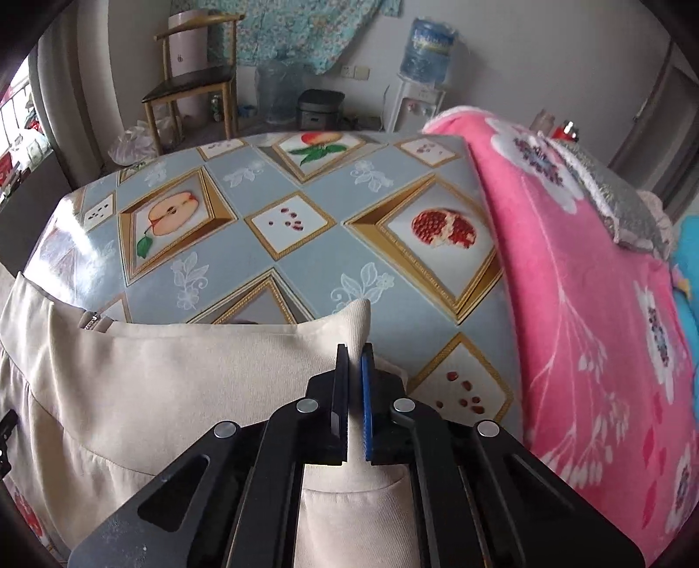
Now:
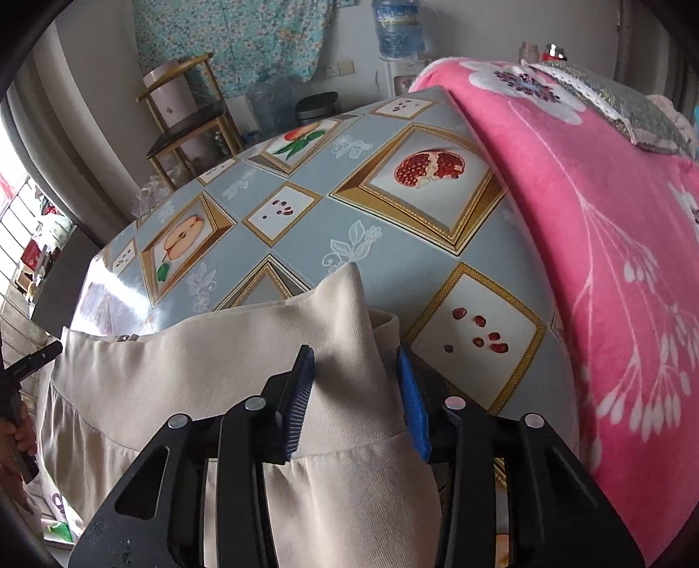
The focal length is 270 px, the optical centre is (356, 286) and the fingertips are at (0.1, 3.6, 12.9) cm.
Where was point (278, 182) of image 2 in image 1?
[289, 188]
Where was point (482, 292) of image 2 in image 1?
[472, 361]
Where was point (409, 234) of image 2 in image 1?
[418, 292]
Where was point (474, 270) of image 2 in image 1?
[469, 341]
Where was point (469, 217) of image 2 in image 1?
[473, 291]
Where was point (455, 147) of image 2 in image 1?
[469, 214]
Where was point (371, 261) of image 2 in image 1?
[380, 310]
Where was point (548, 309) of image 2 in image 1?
[516, 383]
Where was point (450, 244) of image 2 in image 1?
[453, 312]
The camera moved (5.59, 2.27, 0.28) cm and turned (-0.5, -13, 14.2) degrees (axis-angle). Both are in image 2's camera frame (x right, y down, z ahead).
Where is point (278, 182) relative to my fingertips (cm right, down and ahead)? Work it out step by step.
In image 1: (289, 188)
Lens distortion: small
Corrected for the turn = (289, 188) rotated by (0.5, 13, -14.2) degrees = (330, 201)
Parallax in x = 330 − 278 = 52 px
Pixels from centre = 330 − 356 = -26 px
Depth = (focal length × move right − pixels from centre × move ahead) ÷ parallax = (270 × 5.59 − (-26) × 0.28) ÷ 52 = (1509.3 − (-7.28)) ÷ 52 = 1516.58 ÷ 52 = 29.2 cm
Right of the camera ≈ -9.2 cm
Down from the camera ≈ -12.3 cm
Offset = (right, down, depth) − fingertips = (-9.2, -12.3, 29.2) − (0.1, 3.6, 12.9) = (-9.3, -15.9, 16.3) cm
Is that point where the fingertips would close? no
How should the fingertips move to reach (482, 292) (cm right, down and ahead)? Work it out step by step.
In image 1: (472, 361)
Lens distortion: too large to triangulate
Estimated depth ≈ 15.0 cm
Right of the camera ≈ 7.5 cm
Down from the camera ≈ 0.3 cm
Offset = (right, down, depth) − fingertips = (7.5, 0.3, 15.0) − (0.1, 3.6, 12.9) = (7.4, -3.3, 2.1) cm
Is that point where the fingertips would close? no
